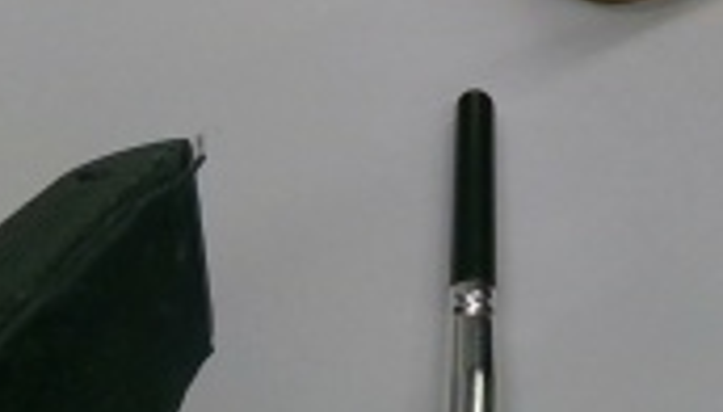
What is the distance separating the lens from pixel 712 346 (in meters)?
0.22

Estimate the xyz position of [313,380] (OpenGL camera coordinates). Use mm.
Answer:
(-10, -41, -224)

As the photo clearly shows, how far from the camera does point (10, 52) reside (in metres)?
0.31

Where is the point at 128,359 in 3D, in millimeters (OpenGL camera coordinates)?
(-20, -13, -84)

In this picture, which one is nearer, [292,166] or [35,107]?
[292,166]

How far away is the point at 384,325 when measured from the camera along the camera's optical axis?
0.23m

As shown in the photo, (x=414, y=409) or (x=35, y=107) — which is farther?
(x=35, y=107)

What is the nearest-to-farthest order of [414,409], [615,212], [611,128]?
1. [414,409]
2. [615,212]
3. [611,128]

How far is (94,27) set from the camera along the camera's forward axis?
316 mm

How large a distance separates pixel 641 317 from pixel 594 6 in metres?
0.13

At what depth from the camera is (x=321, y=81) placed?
11.54 inches

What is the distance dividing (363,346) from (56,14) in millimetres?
169

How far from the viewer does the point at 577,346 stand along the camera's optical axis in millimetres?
225

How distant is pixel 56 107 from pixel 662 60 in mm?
192

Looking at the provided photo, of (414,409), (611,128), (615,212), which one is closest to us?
(414,409)

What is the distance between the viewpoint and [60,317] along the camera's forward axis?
0.07 m

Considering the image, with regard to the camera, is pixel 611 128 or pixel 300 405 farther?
pixel 611 128

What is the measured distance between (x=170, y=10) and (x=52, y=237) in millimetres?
253

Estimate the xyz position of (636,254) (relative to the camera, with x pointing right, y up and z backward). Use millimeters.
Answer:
(75, -13, -242)

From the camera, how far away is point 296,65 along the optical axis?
0.30m

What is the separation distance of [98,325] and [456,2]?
0.26m

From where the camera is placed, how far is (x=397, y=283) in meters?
0.24

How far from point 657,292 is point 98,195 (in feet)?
0.59
